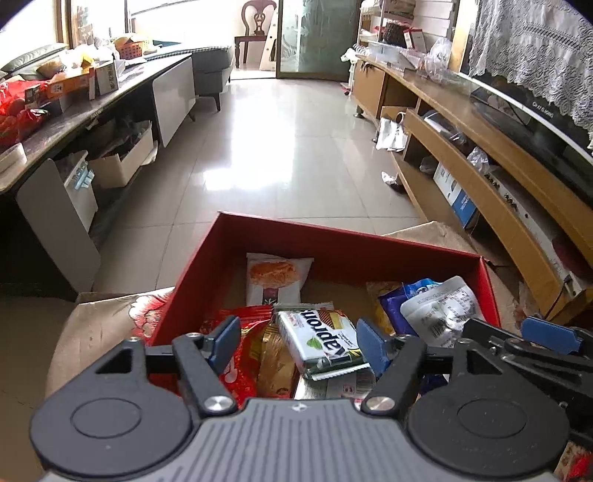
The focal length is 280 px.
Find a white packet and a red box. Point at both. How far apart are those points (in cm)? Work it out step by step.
White packet: at (274, 280), depth ≈ 25.9 cm
Red box: at (348, 258), depth ≈ 27.3 cm
Difference across the image ≈ 7.5 cm
Depth difference = 27.3 - 25.9 = 1.4 cm
Straight-line distance = √(difference across the image² + depth difference²) = √(7.5² + 1.4²) = 7.6 cm
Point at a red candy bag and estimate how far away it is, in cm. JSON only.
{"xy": [239, 377], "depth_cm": 19.0}
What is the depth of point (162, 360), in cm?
8.8
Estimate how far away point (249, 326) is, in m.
0.210
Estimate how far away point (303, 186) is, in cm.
90.5
